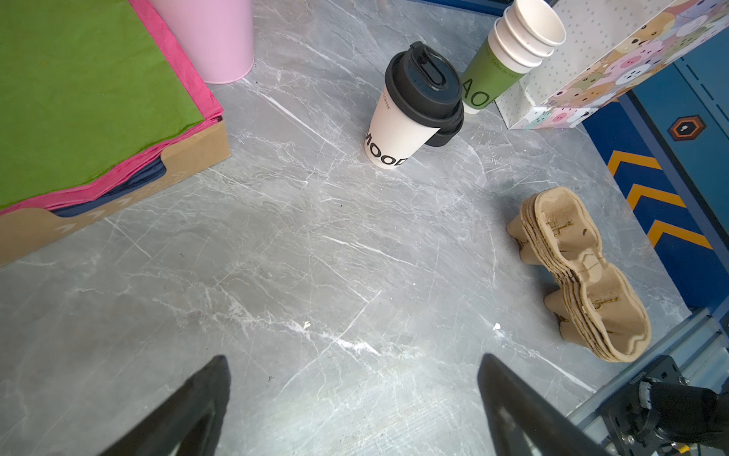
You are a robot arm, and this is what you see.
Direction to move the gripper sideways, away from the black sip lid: left.
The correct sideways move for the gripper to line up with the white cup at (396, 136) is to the right.
